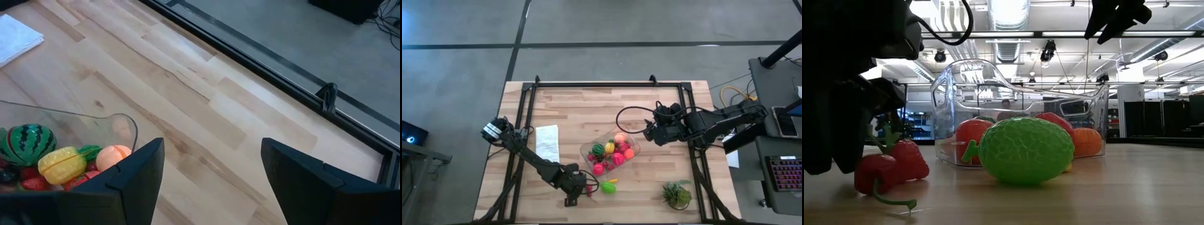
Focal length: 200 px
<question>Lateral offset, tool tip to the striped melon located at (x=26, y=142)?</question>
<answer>Best guess: 24.3 centimeters left.</answer>
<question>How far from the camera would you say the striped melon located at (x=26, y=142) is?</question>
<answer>I'd say 27.1 centimeters.</answer>
